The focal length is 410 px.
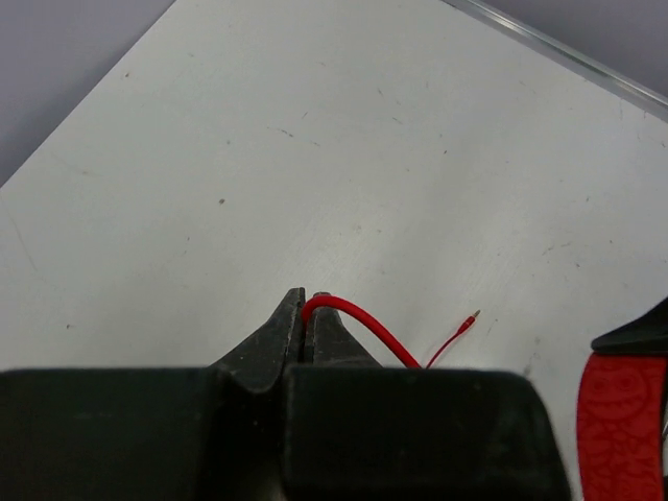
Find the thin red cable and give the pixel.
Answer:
(360, 318)

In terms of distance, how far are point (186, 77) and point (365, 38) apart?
0.758ft

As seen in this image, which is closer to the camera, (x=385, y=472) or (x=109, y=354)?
(x=385, y=472)

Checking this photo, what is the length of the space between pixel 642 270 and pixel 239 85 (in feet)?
1.696

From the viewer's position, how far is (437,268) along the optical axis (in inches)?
17.83

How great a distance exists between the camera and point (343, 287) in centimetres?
44.6

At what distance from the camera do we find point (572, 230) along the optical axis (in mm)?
466

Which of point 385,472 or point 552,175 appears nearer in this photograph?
point 385,472

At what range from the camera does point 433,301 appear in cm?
44.5

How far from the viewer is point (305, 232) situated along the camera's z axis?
459mm

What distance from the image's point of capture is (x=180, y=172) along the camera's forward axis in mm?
472

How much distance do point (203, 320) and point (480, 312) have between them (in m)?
0.298

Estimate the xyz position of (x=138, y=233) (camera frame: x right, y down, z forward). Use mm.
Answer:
(-209, -24, 454)

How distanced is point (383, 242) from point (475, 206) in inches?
4.59

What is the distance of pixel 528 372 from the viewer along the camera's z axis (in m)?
0.429

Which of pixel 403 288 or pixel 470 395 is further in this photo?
pixel 403 288

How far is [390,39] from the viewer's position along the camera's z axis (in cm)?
52.0

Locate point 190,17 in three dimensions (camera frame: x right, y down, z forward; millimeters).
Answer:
(-174, -304, 520)
